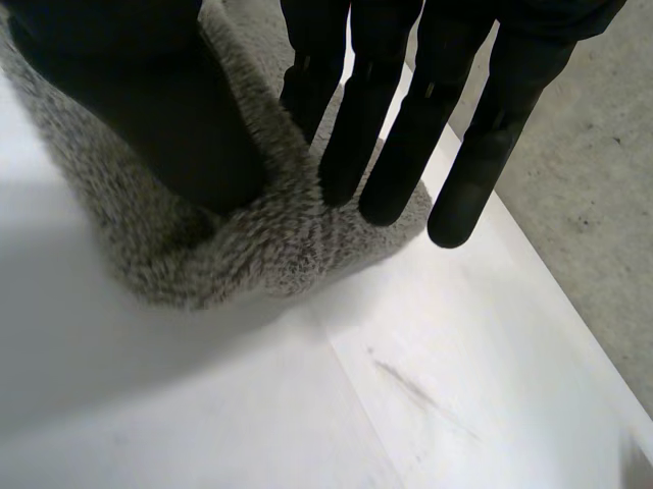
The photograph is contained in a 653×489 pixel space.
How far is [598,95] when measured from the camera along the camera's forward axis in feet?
1.811

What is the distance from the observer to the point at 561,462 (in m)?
0.267

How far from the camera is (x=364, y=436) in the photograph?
0.163 metres

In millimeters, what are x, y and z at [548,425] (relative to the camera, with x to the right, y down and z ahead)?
(161, 132, 284)

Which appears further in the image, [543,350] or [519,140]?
[519,140]

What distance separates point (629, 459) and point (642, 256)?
289 mm

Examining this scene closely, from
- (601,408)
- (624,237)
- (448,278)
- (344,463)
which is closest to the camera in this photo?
(344,463)

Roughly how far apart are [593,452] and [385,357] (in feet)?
0.802

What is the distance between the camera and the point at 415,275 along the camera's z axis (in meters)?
0.261

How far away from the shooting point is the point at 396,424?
0.583 ft

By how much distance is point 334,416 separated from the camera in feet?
0.518

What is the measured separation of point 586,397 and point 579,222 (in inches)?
11.42

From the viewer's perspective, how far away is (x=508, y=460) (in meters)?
0.222

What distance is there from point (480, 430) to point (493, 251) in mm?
244

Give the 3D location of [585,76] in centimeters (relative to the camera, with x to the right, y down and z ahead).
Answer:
(36.8, -23.1, 55.9)

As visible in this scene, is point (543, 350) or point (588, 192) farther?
point (588, 192)

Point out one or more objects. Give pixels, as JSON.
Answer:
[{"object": "towel", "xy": [266, 256]}]

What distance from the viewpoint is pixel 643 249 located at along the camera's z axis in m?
0.537
